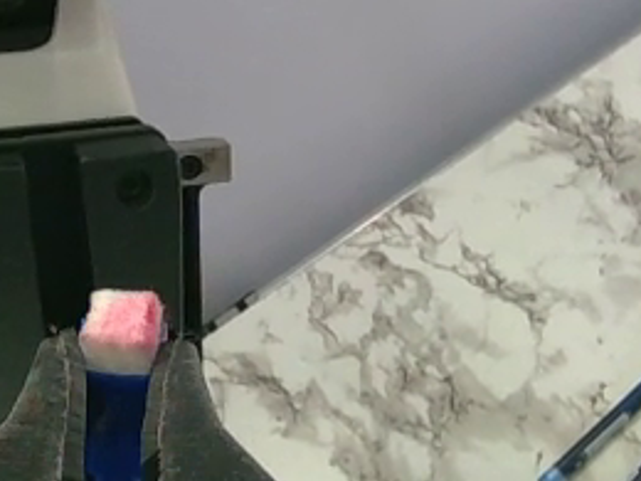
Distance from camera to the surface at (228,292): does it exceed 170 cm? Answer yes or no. No.
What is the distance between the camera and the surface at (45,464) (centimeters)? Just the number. 9.2
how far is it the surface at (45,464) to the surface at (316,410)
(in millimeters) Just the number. 556
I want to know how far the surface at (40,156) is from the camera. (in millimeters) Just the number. 194
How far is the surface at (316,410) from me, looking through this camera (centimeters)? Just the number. 64.0
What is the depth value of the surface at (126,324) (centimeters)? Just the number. 13.3
